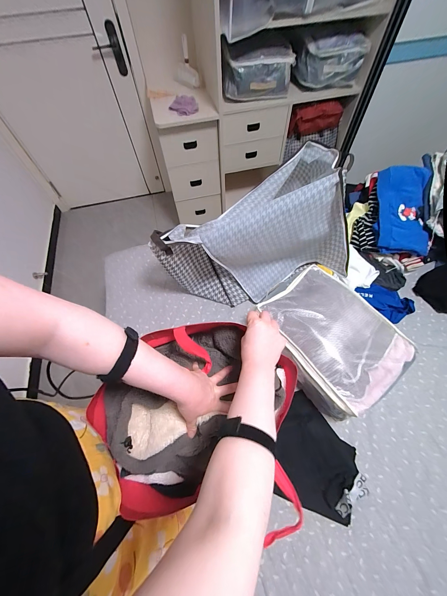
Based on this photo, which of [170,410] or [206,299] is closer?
[170,410]

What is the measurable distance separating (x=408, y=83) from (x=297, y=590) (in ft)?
6.672

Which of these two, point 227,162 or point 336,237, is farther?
point 227,162

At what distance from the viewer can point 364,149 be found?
4.910 ft

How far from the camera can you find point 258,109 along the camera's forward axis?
1.286 metres

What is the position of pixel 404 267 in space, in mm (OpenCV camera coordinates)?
(756, -127, 1001)

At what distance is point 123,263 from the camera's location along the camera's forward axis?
111.7 centimetres

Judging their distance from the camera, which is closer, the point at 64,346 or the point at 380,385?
the point at 64,346

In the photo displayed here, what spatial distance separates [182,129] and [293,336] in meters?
1.191

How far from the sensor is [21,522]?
0.268 metres

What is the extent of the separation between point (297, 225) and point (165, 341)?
0.534 metres

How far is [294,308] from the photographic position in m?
0.775

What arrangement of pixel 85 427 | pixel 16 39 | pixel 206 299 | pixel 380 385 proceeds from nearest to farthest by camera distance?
pixel 85 427 < pixel 380 385 < pixel 206 299 < pixel 16 39

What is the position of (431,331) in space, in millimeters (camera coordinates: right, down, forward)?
(791, 127, 910)

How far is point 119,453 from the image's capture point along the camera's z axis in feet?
1.390

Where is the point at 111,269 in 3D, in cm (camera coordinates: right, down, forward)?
(-51.1, -13.1, 109.0)

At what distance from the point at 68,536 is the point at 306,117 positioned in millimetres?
1847

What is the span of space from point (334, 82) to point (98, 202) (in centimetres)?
194.8

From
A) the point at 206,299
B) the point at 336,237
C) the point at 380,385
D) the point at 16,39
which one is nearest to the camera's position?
the point at 380,385

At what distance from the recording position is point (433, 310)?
947 mm

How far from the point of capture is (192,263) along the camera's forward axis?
2.940 ft

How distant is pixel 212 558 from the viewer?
0.198 m

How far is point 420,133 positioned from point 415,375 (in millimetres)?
1329
